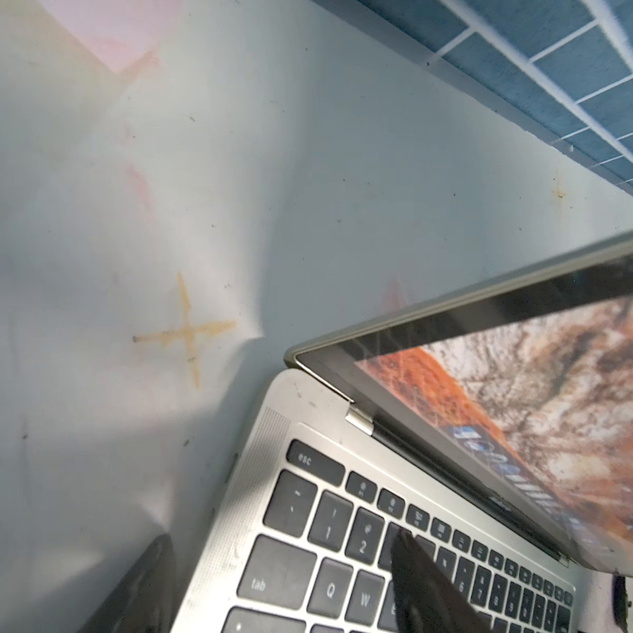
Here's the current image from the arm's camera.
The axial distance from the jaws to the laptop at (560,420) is 18 mm.
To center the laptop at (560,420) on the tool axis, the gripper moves 79 mm to the right and 23 mm up.
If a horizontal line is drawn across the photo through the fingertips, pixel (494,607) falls below it.
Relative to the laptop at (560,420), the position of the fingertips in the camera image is lower.
